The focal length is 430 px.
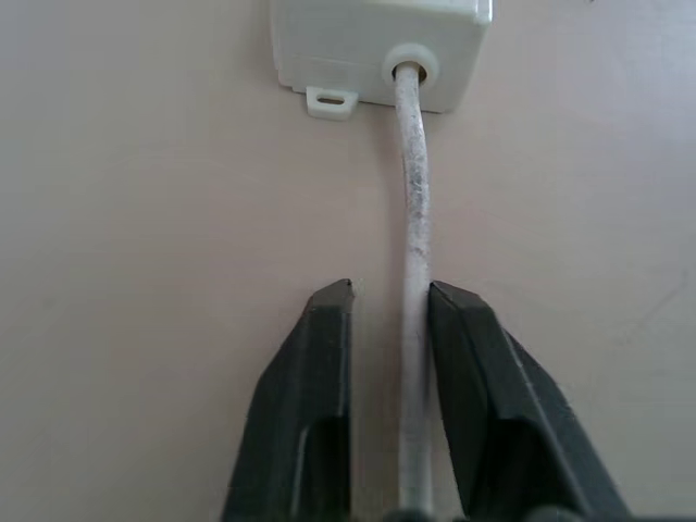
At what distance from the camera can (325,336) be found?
2.79 inches

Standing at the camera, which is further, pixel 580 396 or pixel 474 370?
pixel 580 396

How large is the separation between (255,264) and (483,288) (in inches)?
2.20

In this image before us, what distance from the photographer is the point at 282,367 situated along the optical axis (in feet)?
0.23

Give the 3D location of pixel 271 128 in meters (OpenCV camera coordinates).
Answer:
(-0.021, -0.038, 0.121)

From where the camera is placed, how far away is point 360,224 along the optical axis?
11.0 centimetres

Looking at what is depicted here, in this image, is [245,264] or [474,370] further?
[245,264]

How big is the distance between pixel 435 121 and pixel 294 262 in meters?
0.06

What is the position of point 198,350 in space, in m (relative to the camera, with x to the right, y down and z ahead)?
(-0.034, 0.020, 0.097)

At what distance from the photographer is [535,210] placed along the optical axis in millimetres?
115

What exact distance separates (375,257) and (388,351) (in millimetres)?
24

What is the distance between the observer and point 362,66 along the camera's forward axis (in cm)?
11.2

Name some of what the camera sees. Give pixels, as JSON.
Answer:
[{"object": "cord", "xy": [413, 272]}]

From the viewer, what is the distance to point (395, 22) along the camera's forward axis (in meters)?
0.10

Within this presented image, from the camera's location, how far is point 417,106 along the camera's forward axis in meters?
0.11

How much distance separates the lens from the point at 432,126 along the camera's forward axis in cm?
12.4
